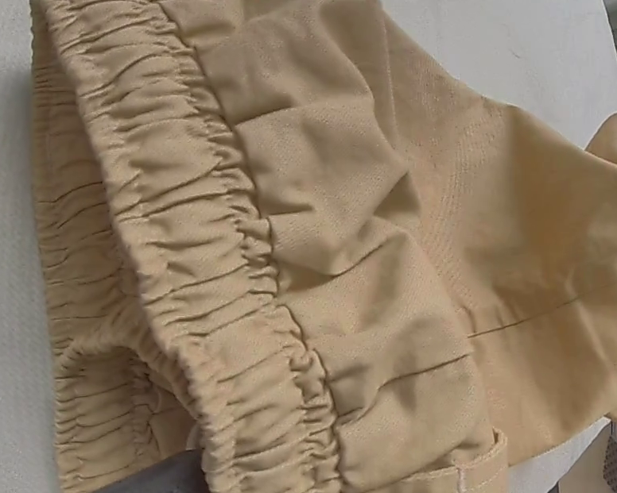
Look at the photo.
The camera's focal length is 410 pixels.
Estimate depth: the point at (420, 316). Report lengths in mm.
96 millimeters.
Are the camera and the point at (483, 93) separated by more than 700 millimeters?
Nope.
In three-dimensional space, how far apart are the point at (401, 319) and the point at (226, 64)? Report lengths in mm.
72 millimeters.
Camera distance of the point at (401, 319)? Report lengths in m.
0.095 meters.
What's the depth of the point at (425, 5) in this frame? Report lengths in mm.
262 millimeters.
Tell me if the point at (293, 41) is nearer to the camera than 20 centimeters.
Yep.
